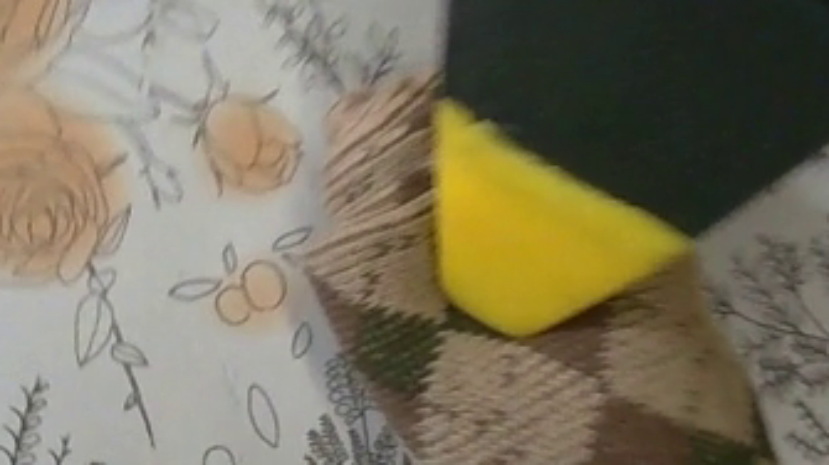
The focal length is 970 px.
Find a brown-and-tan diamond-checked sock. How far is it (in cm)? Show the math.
Position in the image: (597, 458)
Edge pixels: (400, 431), (673, 267)
Size in the image = √((673 - 400)² + (431 - 267)²) = 318 px
Physical size ≈ 4.7 cm
Distance = focal length × physical size / size in the image = 970 × 4.7 / 318 = 14.3 cm
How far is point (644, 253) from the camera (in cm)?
11.9
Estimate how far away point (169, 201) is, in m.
0.171
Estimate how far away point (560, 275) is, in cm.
12.8
